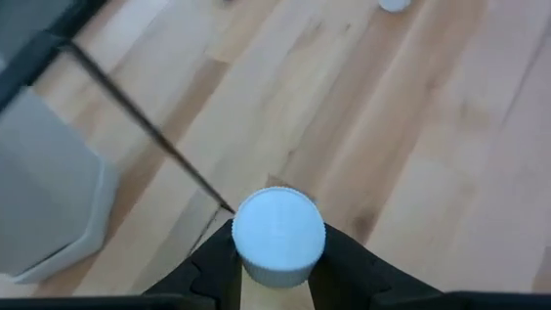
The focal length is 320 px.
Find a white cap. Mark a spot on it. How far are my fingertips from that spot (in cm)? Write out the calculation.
Where the fingertips would meet: at (271, 234), depth: about 11.0 cm
White cap: at (278, 225), depth: about 8.5 cm
Forward = object depth - fingertip depth = 8.5 - 11.0 = -2.5 cm
Right of the fingertips: about 0.0 cm
Down from the fingertips: about -0.7 cm
Straight-line distance = sqrt(forward^2 + right^2 + down^2) = sqrt((-2.5)^2 + 0.0^2 + (-0.7)^2) = 2.6 cm
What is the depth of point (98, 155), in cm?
27.5
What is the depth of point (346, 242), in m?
0.09
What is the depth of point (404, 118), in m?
0.24
